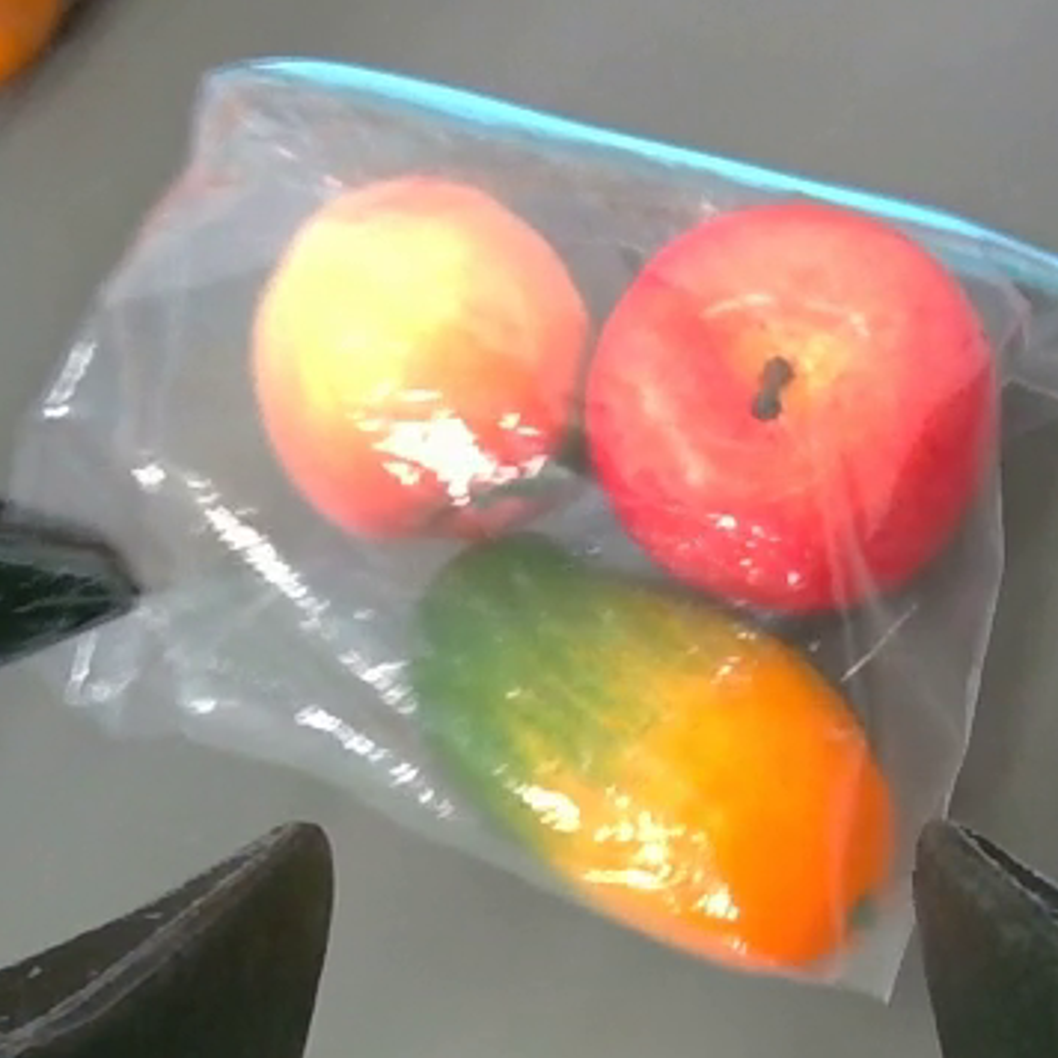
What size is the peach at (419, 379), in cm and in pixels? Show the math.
True size ≈ 7.4 cm
Edge pixels: (419, 176), (419, 533)
Size in the image = 533 - 176 = 357 px
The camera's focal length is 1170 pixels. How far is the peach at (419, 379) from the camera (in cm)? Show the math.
Distance from the camera = focal length × true size / size in the image = 1170 × 7.4 / 357 = 24.3 cm
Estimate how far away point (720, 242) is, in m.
0.213
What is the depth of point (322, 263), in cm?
23.0
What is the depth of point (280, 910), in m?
0.127
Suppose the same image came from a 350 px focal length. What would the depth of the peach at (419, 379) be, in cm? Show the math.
Distance from the camera = focal length × true size / size in the image = 350 × 7.4 / 357 = 7.3 cm
